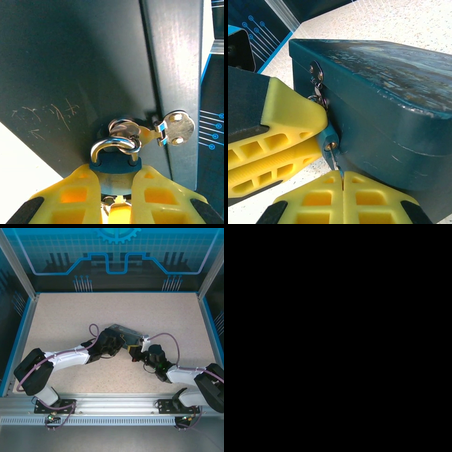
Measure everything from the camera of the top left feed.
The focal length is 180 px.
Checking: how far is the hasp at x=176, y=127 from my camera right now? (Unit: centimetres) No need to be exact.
8
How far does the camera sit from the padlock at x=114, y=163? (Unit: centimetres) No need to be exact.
8
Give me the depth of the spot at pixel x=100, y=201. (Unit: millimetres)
61
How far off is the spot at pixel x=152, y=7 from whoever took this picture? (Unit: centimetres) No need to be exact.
5
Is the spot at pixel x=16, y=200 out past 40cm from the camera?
No
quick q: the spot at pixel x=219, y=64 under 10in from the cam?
No
